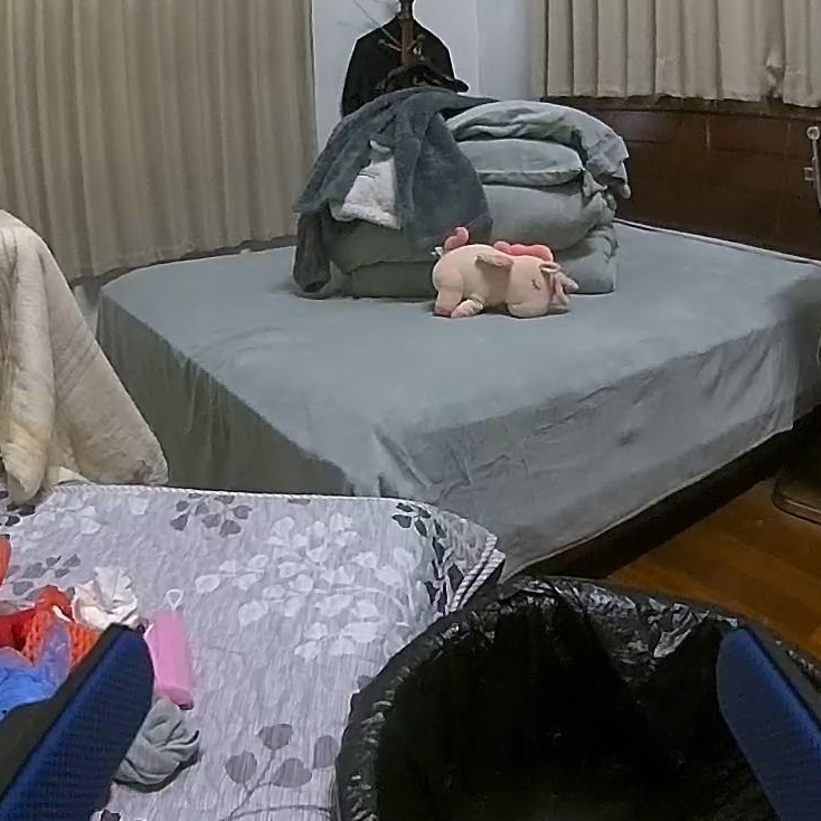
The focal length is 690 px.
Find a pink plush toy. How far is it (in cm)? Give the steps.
Pixel: (473, 276)
Edge pixels: (433, 272), (562, 272)
Span in the image = 562 - 433 = 129 px
Actual span ≈ 27.9 cm
Distance from the camera = focal length · actual span / span in the image = 690 · 27.9 / 129 = 149.2 cm
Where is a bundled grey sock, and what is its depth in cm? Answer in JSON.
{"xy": [168, 742], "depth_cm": 36.8}
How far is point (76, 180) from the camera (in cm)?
226.2
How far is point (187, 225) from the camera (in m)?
2.619
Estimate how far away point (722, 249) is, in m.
2.116
